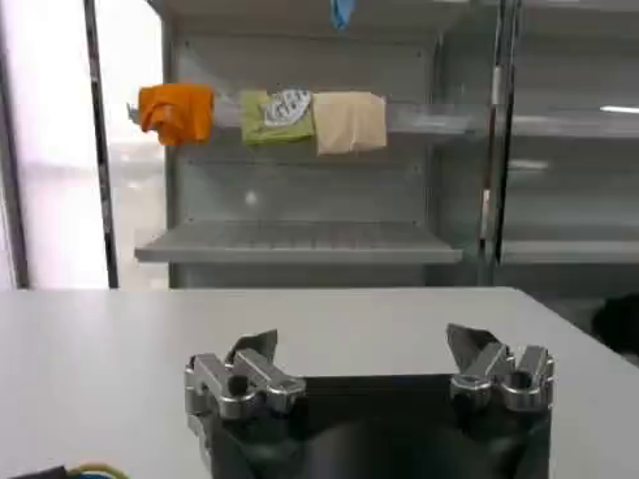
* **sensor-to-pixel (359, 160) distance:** 1.52m.
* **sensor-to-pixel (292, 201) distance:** 1.56m.
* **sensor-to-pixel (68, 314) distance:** 0.57m.
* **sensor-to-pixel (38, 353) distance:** 0.46m.
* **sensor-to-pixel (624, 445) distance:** 0.30m.
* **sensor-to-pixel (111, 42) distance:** 1.68m.
